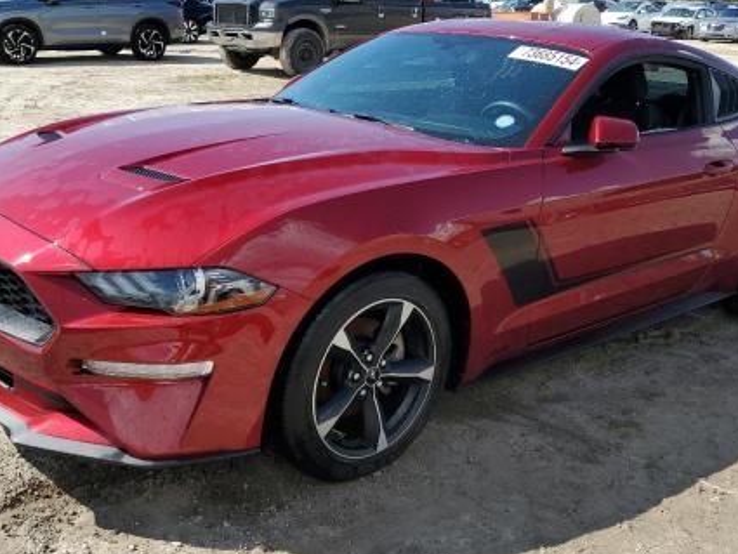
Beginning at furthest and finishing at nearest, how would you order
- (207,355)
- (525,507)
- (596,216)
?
(596,216), (525,507), (207,355)

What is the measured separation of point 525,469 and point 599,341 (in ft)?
2.78

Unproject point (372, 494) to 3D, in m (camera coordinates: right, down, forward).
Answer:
(0.01, 0.76, 3.17)

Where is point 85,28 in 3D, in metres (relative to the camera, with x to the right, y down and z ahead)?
(-5.40, -4.73, 17.09)

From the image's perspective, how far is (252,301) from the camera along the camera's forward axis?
2.70 metres

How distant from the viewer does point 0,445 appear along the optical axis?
332cm

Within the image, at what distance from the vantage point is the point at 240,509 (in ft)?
9.91

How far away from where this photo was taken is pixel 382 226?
2975 millimetres

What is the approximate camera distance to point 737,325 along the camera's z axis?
5.05 meters

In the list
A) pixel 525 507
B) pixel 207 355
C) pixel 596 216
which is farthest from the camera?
pixel 596 216

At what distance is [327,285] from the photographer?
9.35 feet

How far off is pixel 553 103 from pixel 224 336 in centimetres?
180

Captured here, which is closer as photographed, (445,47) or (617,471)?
(617,471)

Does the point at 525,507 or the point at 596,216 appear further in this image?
the point at 596,216

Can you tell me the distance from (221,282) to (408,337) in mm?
885

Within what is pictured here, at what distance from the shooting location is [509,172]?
3415 mm

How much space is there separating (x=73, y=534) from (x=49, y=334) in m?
0.68

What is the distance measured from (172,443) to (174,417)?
8 cm

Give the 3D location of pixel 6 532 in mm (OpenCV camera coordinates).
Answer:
(-1149, 808, 2834)

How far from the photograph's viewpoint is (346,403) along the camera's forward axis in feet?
10.1

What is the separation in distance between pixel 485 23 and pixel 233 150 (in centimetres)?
181

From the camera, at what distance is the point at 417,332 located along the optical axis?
3.29 m
